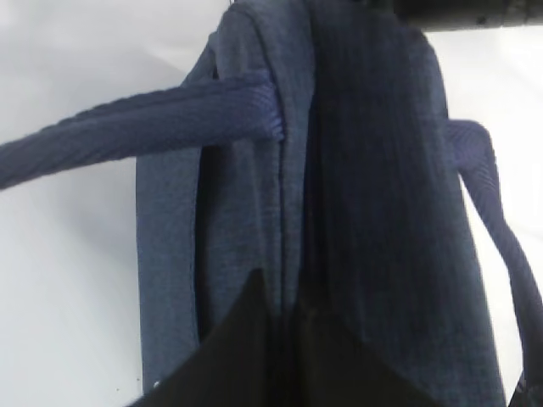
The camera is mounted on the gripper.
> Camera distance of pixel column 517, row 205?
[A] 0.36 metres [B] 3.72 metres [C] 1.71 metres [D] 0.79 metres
A
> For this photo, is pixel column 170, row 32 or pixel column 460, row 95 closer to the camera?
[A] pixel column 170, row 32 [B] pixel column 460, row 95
A
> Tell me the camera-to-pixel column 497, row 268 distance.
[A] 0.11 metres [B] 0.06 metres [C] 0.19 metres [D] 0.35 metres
D
